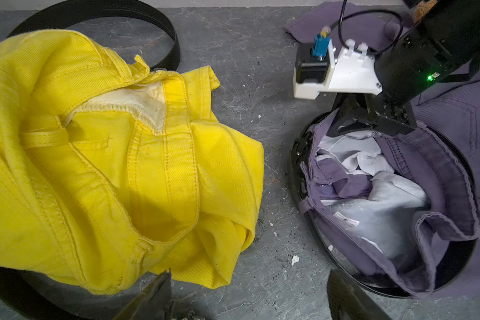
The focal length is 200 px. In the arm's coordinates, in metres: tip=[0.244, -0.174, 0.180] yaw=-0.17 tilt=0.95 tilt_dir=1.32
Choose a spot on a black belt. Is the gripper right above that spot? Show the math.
Black belt: at (22, 294)
Going straight down, the gripper lands at: (235, 284)
Gap right in the picture: about -0.224 m
Gap up in the picture: about -0.008 m
Picture right, in the arm's axes = (cos(yaw), sin(yaw)) = (cos(-0.17), sin(-0.17)) = (0.986, -0.169)
Picture up, in the arm's axes = (-sin(yaw), cos(yaw)) = (0.169, 0.986)
Move = gap right * picture right + gap up * picture up = -0.224 * (0.986, -0.169) + (-0.008) * (0.169, 0.986) = (-0.222, 0.030) m
New position = tip + move = (0.244, -0.174) + (-0.222, 0.030) = (0.022, -0.144) m
Distance to move = sqrt((-0.222)^2 + 0.030^2) = 0.224 m
Lined up (within 0.02 m)? 0.224 >= 0.02, so no
